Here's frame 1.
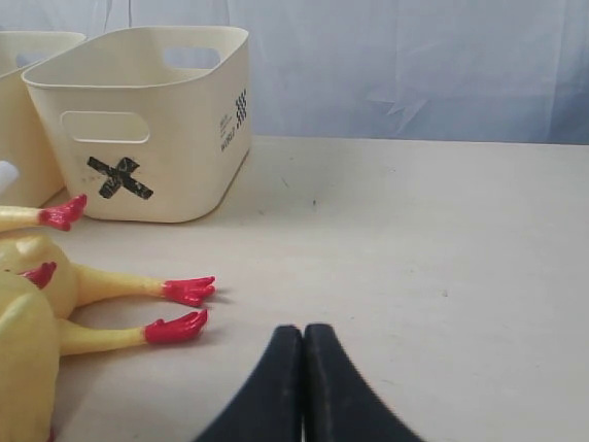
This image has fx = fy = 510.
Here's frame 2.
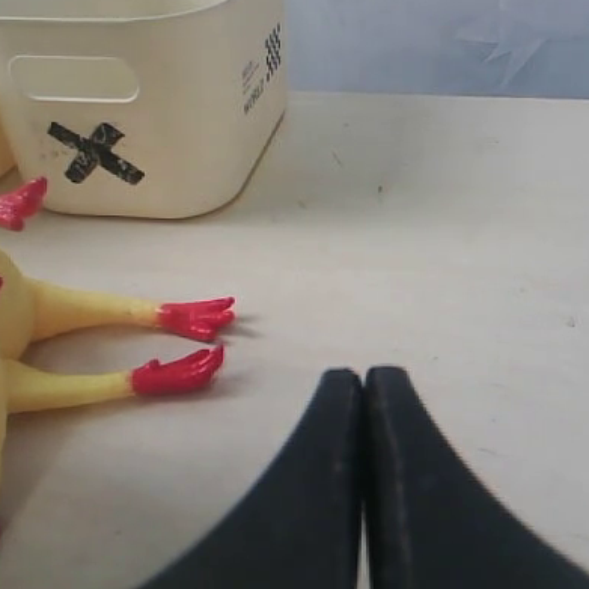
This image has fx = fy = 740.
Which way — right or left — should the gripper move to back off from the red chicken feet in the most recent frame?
right
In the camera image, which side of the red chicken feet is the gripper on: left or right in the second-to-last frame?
right
